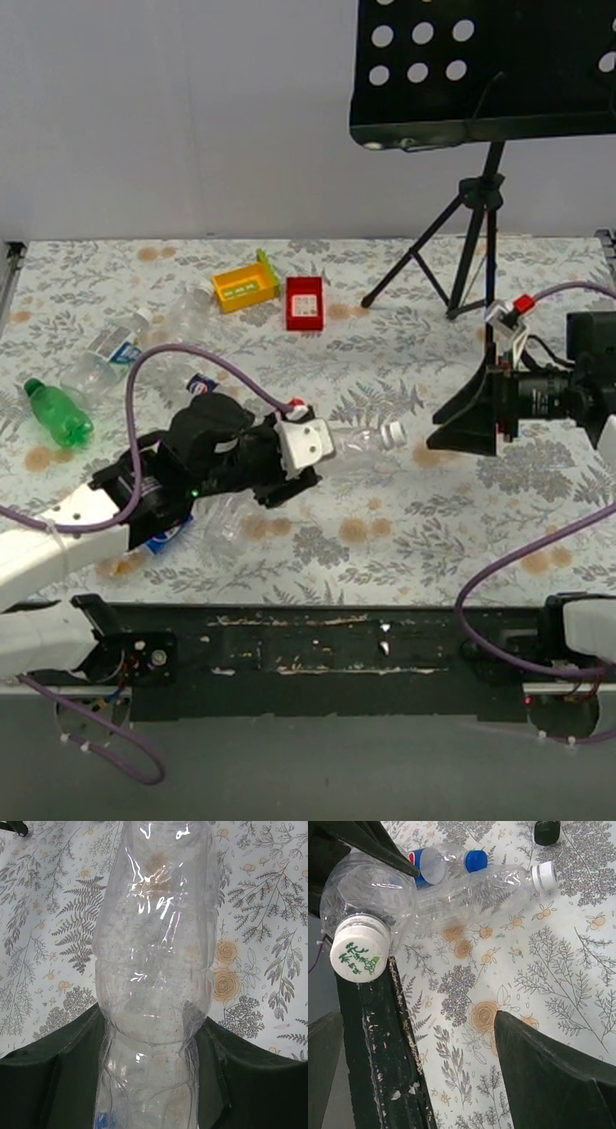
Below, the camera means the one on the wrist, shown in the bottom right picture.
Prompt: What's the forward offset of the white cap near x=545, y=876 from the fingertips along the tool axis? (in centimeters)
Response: The white cap near x=545, y=876 is 21.9 centimeters ahead.

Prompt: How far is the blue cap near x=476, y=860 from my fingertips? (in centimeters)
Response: About 32.5 centimeters straight-line.

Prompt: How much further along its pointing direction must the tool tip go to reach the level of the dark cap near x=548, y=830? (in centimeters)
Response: About 28.9 centimeters, forward only.

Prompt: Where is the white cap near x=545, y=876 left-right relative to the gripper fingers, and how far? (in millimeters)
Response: Roughly 137 millimeters right for the white cap near x=545, y=876.

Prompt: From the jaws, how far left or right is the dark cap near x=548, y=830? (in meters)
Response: Should be 0.153 meters right.

